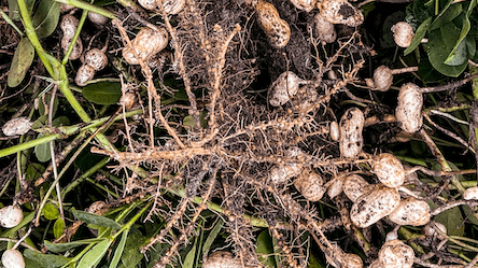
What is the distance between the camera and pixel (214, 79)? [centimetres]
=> 50.5
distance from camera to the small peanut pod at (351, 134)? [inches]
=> 21.3
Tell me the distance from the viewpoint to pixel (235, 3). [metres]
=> 0.545
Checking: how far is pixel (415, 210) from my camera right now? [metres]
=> 0.527
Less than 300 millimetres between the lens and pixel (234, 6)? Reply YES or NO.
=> NO
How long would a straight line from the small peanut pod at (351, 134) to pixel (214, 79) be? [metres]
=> 0.102
